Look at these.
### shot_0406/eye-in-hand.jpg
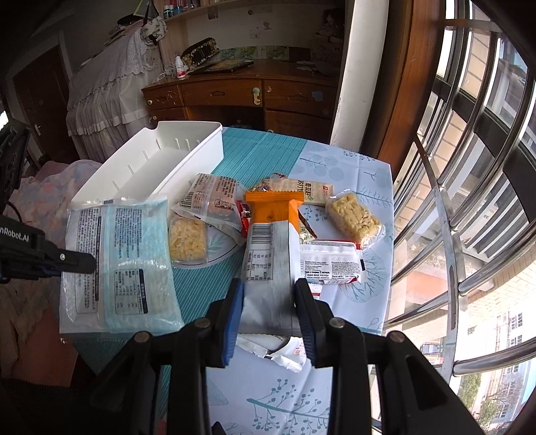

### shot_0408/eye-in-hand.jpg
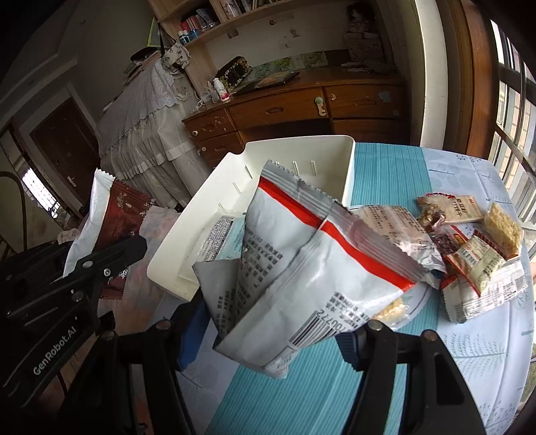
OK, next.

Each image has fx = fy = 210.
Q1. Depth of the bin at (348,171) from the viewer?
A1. 0.240 metres.

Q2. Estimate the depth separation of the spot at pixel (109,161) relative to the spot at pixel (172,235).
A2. 1.201 metres.

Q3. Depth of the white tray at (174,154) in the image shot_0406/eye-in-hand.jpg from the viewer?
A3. 0.468 metres.

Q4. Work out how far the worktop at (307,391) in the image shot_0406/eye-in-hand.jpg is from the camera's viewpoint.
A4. 0.196 metres.

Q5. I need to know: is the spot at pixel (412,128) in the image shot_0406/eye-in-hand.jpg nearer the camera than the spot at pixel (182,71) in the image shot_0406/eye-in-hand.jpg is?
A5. Yes.

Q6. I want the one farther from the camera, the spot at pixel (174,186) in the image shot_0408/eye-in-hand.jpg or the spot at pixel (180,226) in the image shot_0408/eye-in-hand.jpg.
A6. The spot at pixel (174,186) in the image shot_0408/eye-in-hand.jpg.

